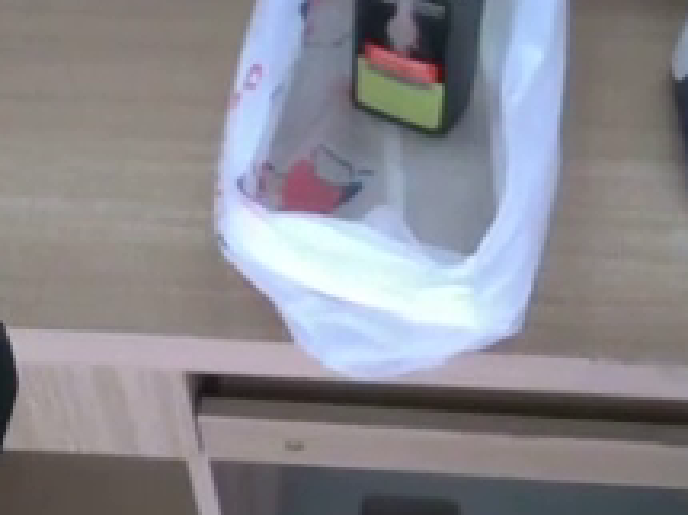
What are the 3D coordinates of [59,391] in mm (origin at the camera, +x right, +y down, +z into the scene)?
(-156, 74, 576)

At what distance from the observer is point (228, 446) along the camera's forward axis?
2.047 feet

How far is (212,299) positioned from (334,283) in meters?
0.095

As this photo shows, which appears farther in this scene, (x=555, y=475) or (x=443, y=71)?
(x=555, y=475)

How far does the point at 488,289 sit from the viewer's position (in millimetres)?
450

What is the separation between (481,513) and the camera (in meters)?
1.227

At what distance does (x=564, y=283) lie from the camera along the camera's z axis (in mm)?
541

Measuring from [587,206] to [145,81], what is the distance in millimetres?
261

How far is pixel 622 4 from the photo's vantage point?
0.695m

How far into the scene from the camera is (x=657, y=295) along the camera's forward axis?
21.17 inches

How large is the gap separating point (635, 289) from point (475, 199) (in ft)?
0.309

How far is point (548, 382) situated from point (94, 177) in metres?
0.262

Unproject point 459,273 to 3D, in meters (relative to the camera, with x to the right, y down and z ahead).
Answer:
(0.046, 0.008, 0.441)

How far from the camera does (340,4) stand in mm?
656

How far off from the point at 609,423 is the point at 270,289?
0.226m

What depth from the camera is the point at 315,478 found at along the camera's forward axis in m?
1.251

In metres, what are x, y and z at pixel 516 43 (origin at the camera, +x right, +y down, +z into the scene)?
(0.082, -0.100, 0.531)

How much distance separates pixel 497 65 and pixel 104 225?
0.229 metres

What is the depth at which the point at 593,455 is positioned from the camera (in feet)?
1.967
